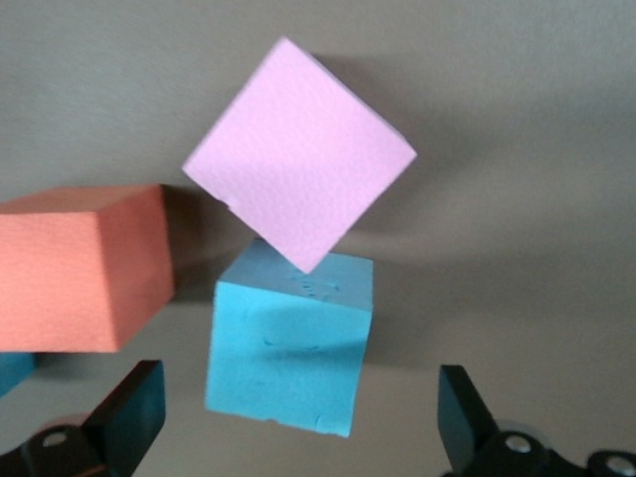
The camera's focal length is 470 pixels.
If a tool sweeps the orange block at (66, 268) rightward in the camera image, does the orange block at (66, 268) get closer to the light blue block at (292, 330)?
yes

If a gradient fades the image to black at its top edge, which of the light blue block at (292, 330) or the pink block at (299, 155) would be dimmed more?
the pink block

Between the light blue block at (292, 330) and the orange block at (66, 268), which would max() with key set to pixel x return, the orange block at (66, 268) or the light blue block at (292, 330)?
the light blue block

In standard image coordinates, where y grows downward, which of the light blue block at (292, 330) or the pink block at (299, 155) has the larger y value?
the light blue block

